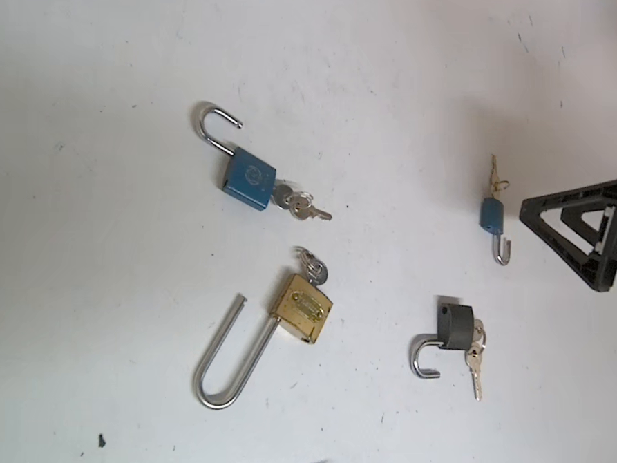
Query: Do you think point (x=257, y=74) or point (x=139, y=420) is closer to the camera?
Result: point (x=139, y=420)
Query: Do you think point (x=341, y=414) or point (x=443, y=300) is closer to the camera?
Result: point (x=341, y=414)
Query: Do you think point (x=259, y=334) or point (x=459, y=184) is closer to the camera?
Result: point (x=259, y=334)
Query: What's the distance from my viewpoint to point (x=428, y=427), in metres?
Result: 0.309 m
